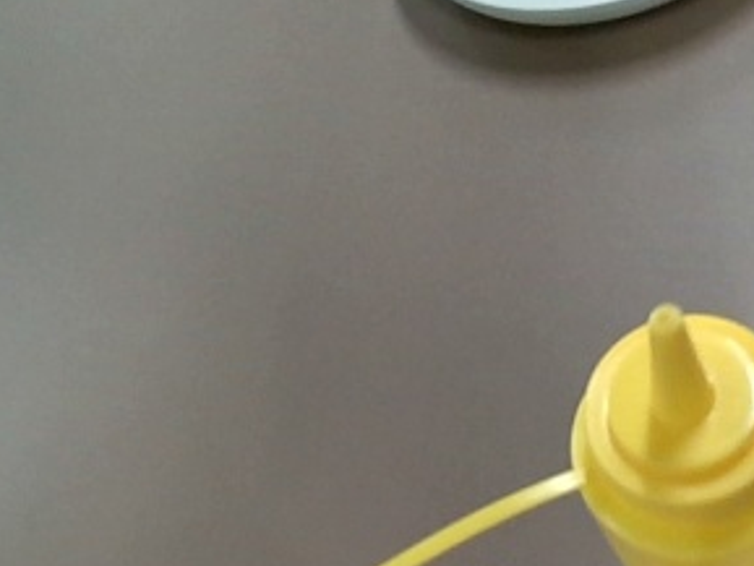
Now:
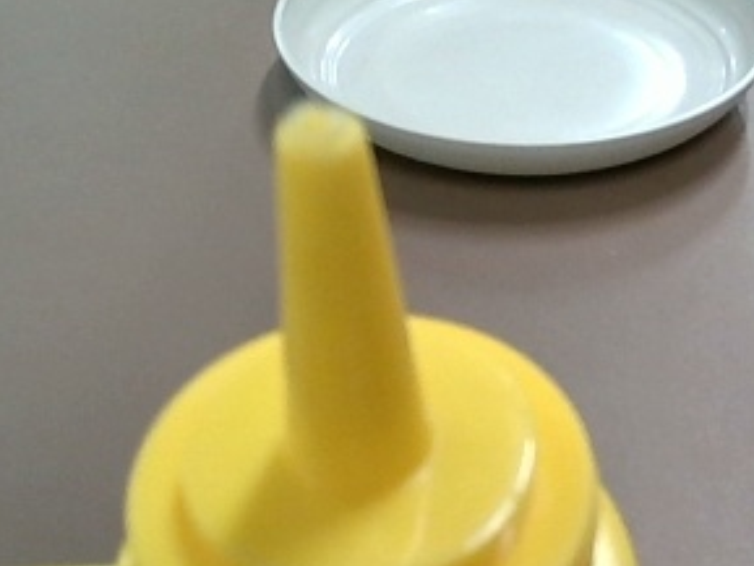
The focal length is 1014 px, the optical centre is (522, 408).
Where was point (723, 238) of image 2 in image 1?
out of view
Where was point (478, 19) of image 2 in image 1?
out of view
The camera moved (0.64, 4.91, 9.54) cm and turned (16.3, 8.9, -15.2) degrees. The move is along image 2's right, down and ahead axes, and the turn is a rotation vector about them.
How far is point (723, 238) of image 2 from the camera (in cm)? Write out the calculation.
Same point in image 1: out of view, so can't triangulate
Estimated depth ≈ 34.0 cm
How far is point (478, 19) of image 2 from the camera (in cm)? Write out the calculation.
Same point in image 1: out of view, so can't triangulate
Estimated depth ≈ 43.6 cm
